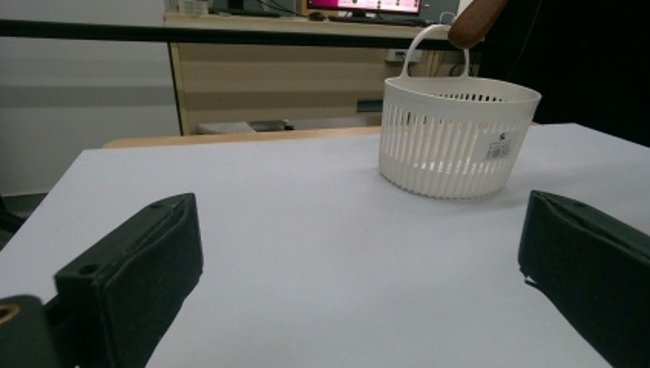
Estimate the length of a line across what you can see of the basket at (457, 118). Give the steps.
Actual size ~ 15.2 cm
Edges: (385, 81), (511, 166)
Size in pixels = sqrt((511 - 385)**2 + (166 - 81)**2) = 152 px
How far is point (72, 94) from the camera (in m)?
1.18
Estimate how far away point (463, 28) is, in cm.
29.6
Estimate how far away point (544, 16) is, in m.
1.11
